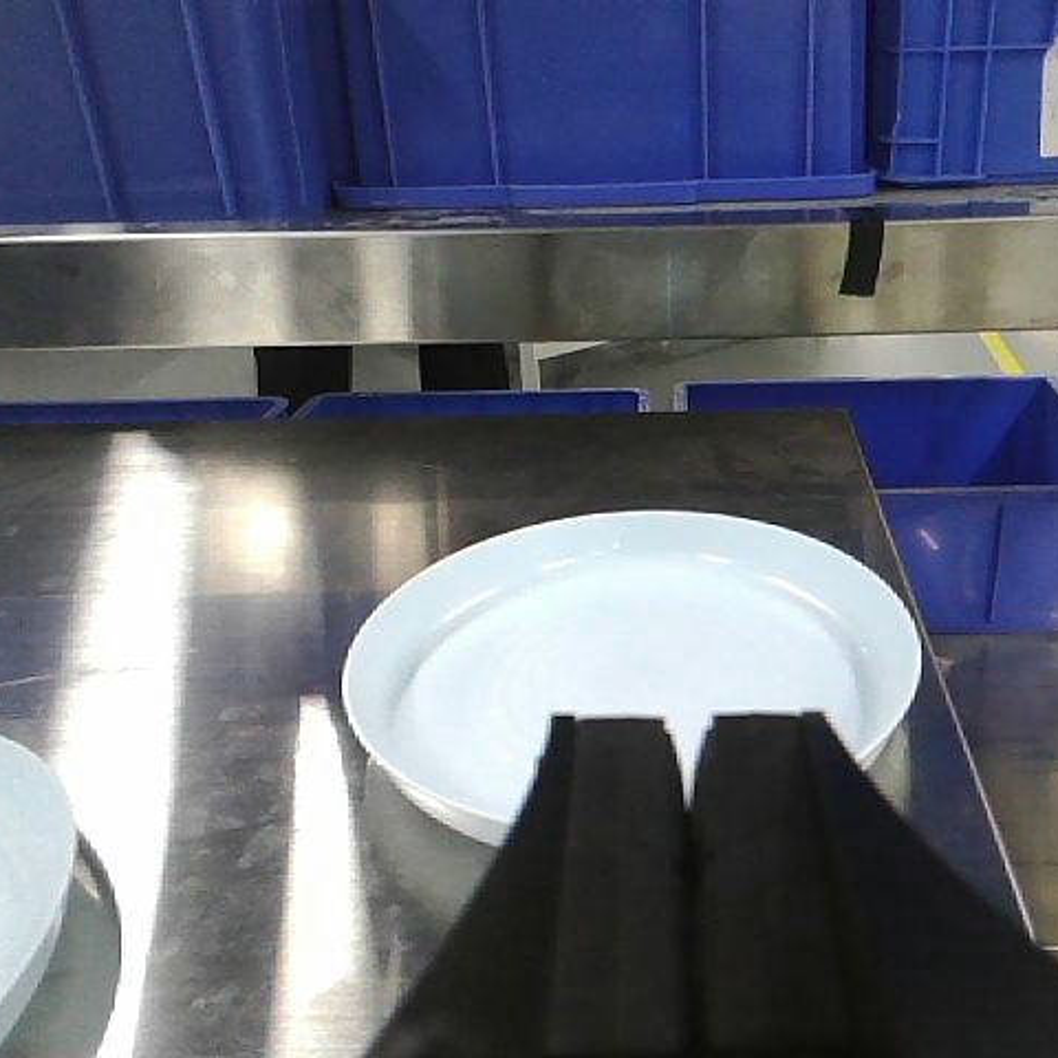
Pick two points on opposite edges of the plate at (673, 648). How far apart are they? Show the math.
Physical span ≈ 18.2 cm
Edges: (350, 719), (897, 600)
Apparent span = √((897 − 350)² + (719 − 600)²) = 560 px
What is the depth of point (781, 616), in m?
0.400
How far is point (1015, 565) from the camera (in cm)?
103.2
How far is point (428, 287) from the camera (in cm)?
55.3
